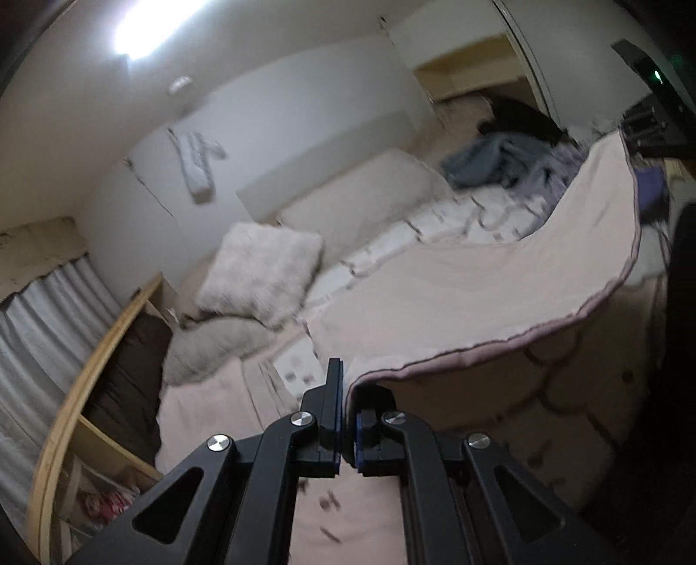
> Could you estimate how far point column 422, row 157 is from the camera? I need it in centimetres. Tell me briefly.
Roughly 125.7 centimetres.
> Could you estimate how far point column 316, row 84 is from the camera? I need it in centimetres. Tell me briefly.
Roughly 112.7 centimetres.
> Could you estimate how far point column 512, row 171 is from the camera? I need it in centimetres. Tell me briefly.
Roughly 71.4 centimetres.
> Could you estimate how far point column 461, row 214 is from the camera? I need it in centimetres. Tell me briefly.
Roughly 77.9 centimetres.
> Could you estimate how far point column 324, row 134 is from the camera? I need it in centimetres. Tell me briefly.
Roughly 125.7 centimetres.
